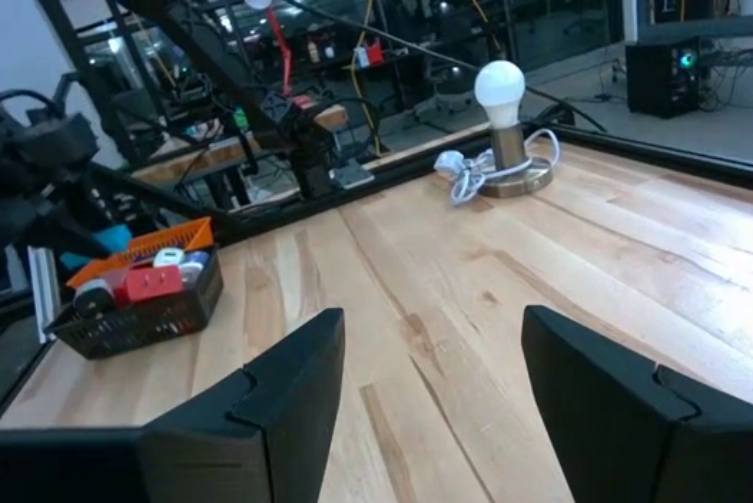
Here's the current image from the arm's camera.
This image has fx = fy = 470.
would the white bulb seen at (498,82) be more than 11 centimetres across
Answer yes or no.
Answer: No
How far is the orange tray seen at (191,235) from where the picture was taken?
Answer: Approx. 62 centimetres
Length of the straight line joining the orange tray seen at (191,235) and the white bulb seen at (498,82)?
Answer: Approx. 44 centimetres
